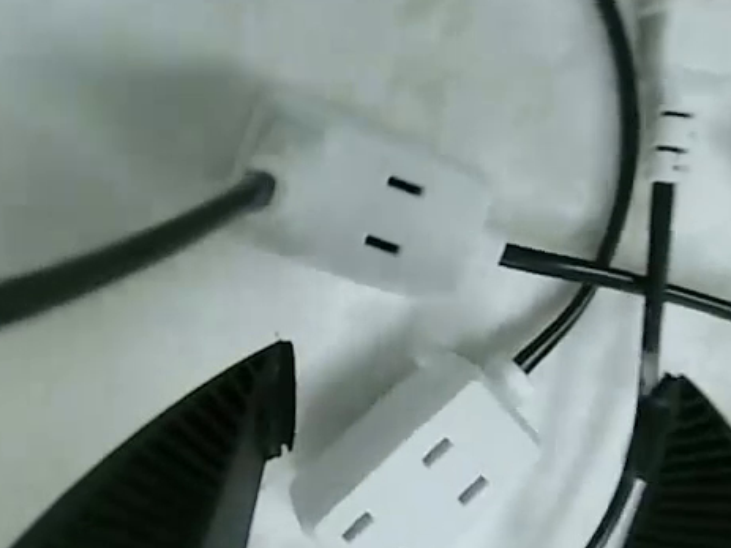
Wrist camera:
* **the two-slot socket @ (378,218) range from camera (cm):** 14.6
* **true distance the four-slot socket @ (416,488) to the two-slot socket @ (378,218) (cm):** 5.5
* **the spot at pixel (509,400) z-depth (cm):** 15.5
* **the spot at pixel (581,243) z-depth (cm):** 16.3
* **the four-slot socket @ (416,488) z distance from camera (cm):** 14.5
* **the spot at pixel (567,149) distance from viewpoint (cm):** 15.8
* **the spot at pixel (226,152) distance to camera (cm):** 14.4
